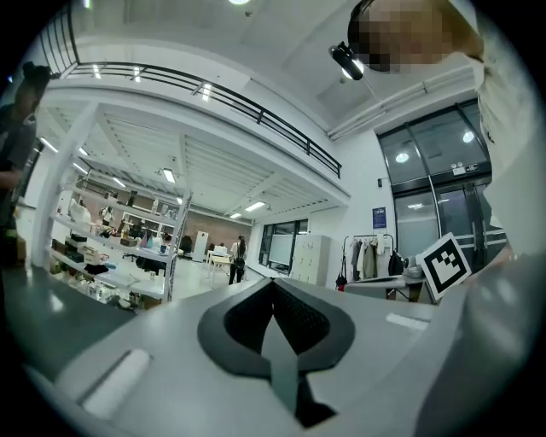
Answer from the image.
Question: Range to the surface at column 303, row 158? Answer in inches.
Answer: 85.7 in

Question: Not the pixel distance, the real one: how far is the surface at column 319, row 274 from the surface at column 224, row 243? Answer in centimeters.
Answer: 477.7 cm

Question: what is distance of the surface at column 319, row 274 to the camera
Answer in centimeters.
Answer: 292.8 cm

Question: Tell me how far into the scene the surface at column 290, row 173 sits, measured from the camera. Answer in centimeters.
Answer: 218.9 cm

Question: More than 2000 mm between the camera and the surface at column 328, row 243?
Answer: Yes

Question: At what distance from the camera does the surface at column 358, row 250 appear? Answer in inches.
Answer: 87.5 in

